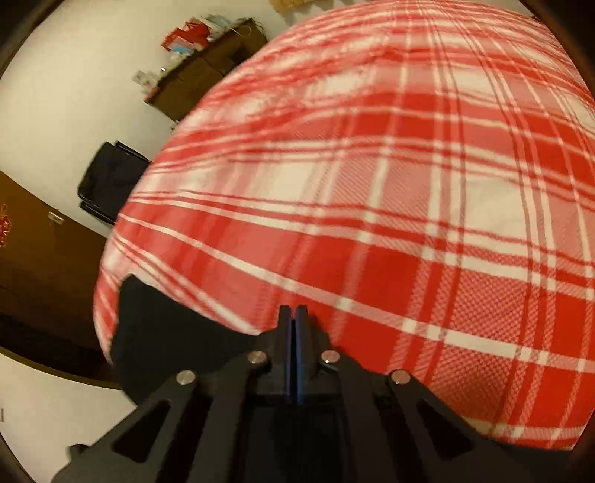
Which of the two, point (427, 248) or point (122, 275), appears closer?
point (427, 248)

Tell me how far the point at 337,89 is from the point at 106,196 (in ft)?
5.854

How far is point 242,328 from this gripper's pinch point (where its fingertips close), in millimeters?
42

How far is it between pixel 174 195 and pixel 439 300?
0.327 metres

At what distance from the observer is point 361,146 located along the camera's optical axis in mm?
157

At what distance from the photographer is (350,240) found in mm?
132

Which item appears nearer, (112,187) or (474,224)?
(474,224)

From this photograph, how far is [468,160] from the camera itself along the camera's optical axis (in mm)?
107

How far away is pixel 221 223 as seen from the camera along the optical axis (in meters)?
0.209

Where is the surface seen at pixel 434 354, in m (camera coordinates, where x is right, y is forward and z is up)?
(0.069, 0.086, -0.049)

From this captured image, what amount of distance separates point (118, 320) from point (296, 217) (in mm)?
274

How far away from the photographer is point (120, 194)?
51.54 inches

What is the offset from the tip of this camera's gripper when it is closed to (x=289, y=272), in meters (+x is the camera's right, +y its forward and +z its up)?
(-0.002, 0.018, 0.025)

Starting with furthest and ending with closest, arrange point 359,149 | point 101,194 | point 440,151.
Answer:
point 101,194 → point 359,149 → point 440,151

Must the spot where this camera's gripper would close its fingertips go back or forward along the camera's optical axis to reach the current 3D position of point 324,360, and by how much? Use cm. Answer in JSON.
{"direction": "back", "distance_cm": 4.8}

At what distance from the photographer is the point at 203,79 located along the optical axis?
1.259 meters

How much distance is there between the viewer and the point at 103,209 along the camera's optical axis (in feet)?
4.097

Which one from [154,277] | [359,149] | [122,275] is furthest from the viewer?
[122,275]

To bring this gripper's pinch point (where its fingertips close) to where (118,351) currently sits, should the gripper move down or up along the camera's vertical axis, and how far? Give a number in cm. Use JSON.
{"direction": "down", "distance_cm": 9.3}

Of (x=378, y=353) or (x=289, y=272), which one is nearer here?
(x=378, y=353)

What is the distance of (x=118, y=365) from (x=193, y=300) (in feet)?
0.565

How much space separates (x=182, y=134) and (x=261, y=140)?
0.886 feet

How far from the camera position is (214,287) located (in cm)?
18.0

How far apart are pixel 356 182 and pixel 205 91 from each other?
1797 millimetres

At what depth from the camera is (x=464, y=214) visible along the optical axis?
0.101 meters

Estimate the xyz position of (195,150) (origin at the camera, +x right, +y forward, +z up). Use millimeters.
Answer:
(-156, 323, 169)

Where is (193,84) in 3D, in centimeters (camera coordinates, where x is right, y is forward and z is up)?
(-71.3, 122.8, 125.3)
